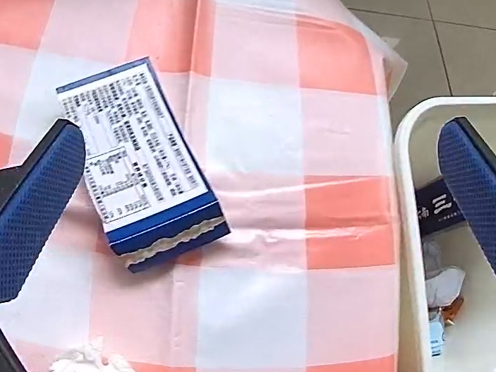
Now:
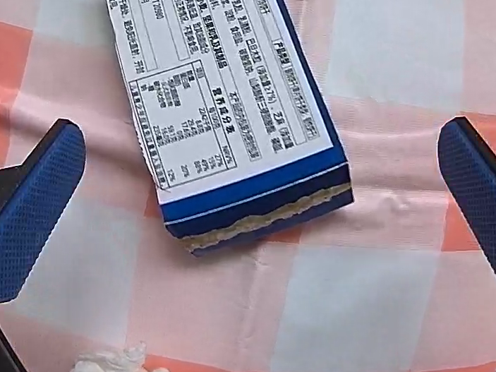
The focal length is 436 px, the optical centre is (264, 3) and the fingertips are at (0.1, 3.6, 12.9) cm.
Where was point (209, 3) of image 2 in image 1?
[127, 114]
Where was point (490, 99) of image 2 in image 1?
[325, 166]
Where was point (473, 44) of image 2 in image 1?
[310, 131]
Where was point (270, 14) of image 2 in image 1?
[164, 118]
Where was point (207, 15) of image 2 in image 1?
[126, 120]
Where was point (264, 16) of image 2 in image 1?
[160, 119]
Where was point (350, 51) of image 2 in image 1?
[219, 141]
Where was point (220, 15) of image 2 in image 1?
[134, 120]
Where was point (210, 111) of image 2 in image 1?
[131, 175]
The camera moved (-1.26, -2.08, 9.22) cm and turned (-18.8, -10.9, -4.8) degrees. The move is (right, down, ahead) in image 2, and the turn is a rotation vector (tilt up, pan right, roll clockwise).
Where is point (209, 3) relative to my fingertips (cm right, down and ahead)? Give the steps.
Same point in image 1: (127, 114)
Lens distortion: too large to triangulate
Estimated depth: about 13.9 cm
Right of the camera = (x - centre x) * depth / focal length = (209 - 264) * 13.9 / 436 = -1.8 cm
Down from the camera = (y - centre y) * depth / focal length = (3 - 3) * 13.9 / 436 = 0.0 cm
Offset = (right, down, depth) - fingertips = (-1.8, 0.0, 13.9) - (0.1, 3.6, 12.9) = (-1.9, -3.6, 1.0) cm
If I closed now, would that point be between the fingertips? no
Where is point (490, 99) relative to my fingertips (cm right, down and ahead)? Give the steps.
Same point in image 1: (325, 166)
Lens distortion: too large to triangulate
Estimated depth: about 15.9 cm
Right of the camera: about 9.3 cm
Down from the camera: about 3.9 cm
Offset = (right, down, depth) - fingertips = (9.3, 3.9, 15.9) - (0.1, 3.6, 12.9) = (9.2, 0.3, 3.0) cm
If I closed now, would that point be between the fingertips? no
